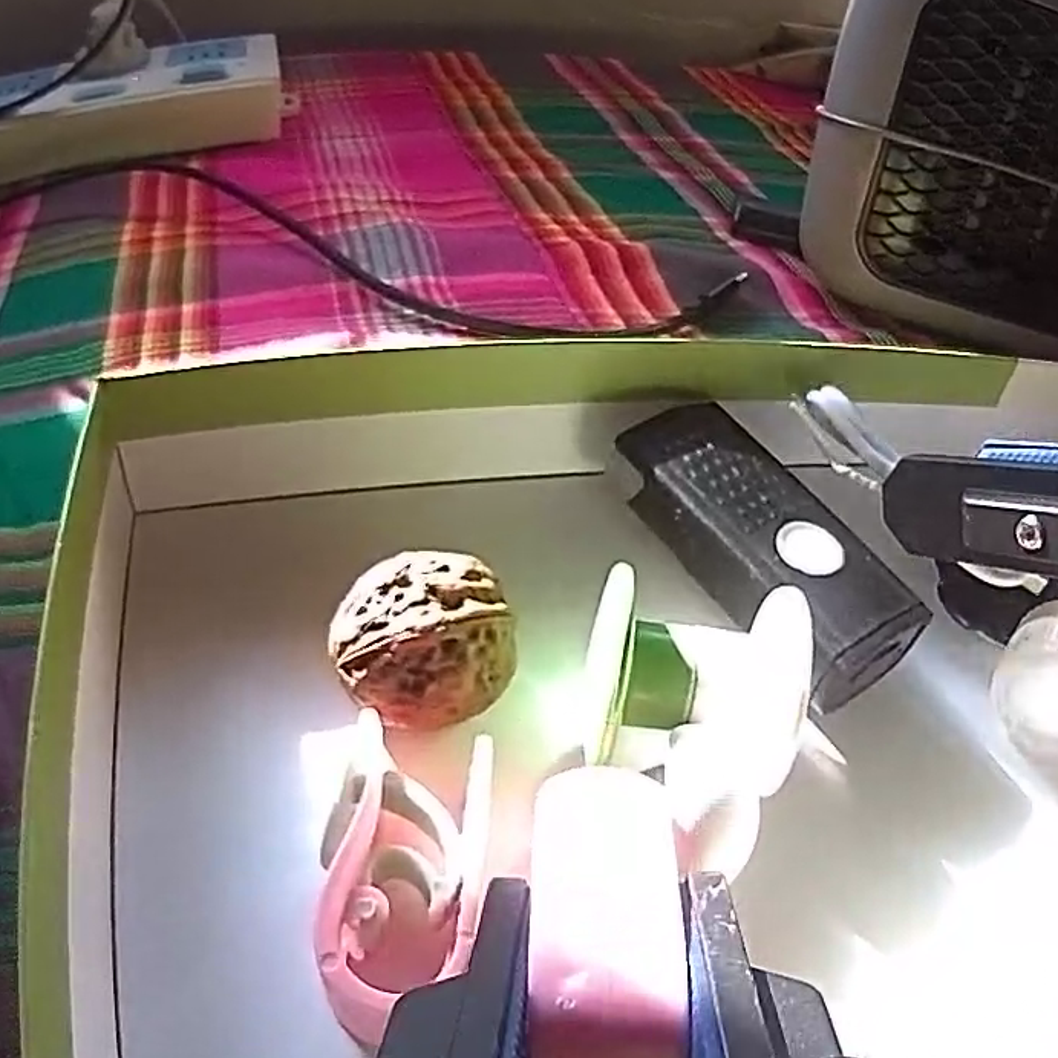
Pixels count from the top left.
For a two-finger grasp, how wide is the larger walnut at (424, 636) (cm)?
2.9 centimeters

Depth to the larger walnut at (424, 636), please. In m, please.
0.141 meters

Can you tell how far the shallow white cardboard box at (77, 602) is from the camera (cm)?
13.0 centimeters

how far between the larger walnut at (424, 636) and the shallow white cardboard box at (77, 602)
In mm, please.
56 millimeters

